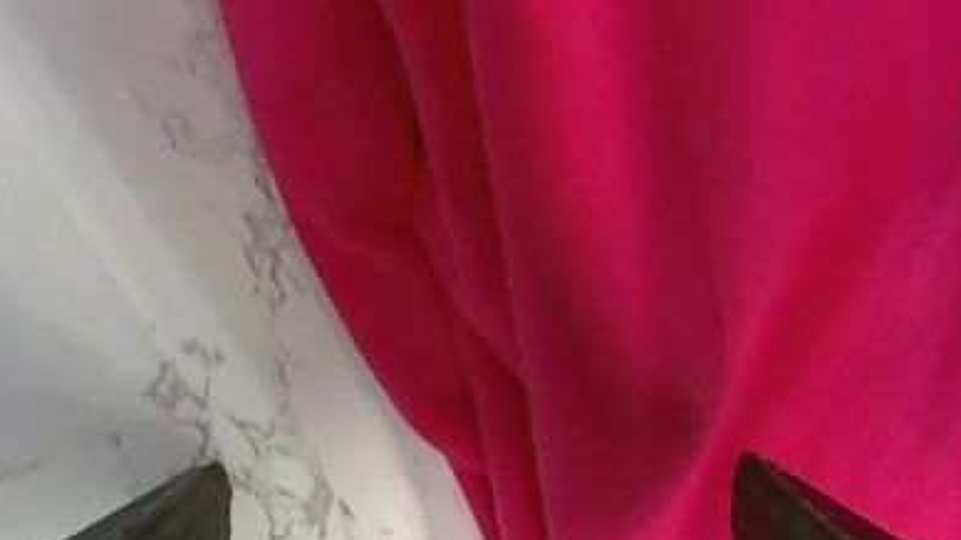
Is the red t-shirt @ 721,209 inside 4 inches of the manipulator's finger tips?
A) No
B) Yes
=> B
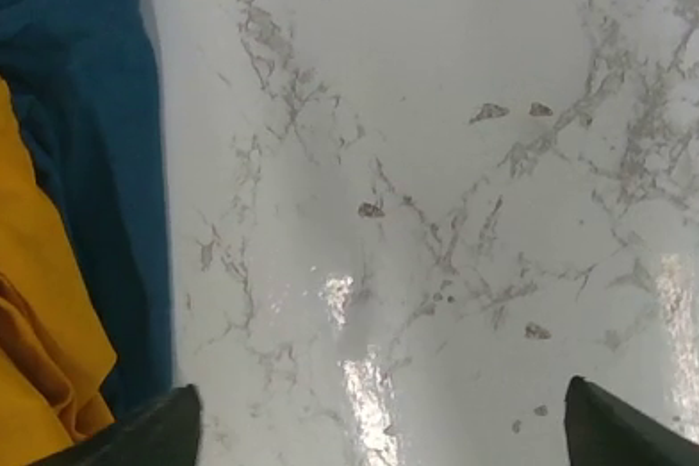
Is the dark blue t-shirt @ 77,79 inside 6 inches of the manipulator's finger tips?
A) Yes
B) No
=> B
